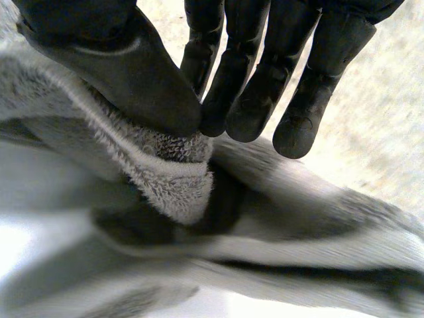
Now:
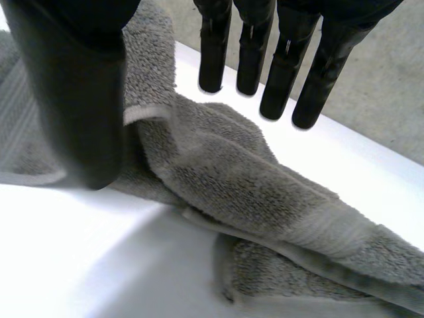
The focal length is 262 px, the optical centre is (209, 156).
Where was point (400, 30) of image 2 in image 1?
[360, 105]
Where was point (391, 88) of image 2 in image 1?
[341, 155]
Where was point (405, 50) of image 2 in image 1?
[360, 124]
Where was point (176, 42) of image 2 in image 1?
hidden
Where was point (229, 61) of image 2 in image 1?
hidden
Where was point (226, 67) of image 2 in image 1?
hidden
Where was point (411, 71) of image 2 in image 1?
[360, 145]
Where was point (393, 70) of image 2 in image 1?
[346, 139]
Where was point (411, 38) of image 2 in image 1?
[366, 115]
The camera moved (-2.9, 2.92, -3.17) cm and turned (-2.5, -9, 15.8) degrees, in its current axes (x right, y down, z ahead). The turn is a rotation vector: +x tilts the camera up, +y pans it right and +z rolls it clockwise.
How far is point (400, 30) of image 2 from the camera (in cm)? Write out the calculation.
Same point in image 1: (360, 105)
Lens distortion: small
Without the rotation = (360, 105) rotated by (2.5, 9, -15.8) degrees = (398, 37)
Disparity in y = 37 - 30 = 7 px, too small to triangulate
Estimated depth: about 52.6 cm
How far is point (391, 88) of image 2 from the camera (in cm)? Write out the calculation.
Same point in image 1: (341, 155)
Lens distortion: small
Without the rotation = (341, 155) rotated by (2.5, 9, -15.8) degrees = (390, 97)
Disparity in y = 97 - 88 = 9 px, too small to triangulate
Estimated depth: about 56.4 cm
